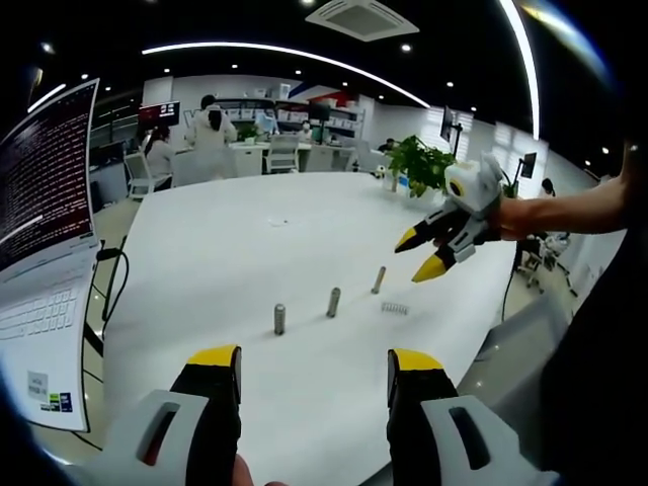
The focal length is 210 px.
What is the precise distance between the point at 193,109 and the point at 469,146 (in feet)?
24.179

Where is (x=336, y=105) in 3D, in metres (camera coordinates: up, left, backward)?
(4.581, -0.551, -5.505)

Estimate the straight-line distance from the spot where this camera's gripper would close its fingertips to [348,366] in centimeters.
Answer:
18.8

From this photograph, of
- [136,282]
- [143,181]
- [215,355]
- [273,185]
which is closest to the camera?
[215,355]

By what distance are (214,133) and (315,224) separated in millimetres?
2124

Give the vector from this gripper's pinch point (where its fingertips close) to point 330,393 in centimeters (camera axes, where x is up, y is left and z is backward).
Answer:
(-12.0, -1.1, -11.6)

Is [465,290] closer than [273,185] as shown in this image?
Yes

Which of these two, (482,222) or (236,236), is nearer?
(482,222)

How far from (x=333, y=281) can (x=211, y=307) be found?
0.237m

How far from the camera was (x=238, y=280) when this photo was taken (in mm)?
390

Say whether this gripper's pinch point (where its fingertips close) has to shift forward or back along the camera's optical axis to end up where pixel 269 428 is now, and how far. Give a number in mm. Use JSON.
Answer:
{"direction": "forward", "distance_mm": 65}

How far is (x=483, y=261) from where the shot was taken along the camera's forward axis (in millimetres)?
580

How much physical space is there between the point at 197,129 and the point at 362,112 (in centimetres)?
592.3

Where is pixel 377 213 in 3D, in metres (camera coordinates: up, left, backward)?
(0.154, -0.223, -0.791)

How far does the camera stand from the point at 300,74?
4.541 m

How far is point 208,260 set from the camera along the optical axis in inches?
16.84

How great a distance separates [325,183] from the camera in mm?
1087

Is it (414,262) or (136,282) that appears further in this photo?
(414,262)

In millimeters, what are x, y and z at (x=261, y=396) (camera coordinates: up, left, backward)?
(-177, 71, -216)

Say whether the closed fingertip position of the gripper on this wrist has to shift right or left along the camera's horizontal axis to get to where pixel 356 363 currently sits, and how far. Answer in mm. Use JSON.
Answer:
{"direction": "right", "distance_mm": 51}

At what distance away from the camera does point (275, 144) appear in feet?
9.145

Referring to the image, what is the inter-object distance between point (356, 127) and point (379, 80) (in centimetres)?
217.9

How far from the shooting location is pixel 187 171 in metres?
1.010

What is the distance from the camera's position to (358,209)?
80.1 cm

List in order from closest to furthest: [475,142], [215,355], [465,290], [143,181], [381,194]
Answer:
[215,355] < [465,290] < [381,194] < [143,181] < [475,142]

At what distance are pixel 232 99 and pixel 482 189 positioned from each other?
19.661 ft

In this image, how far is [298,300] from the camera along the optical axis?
0.370 m
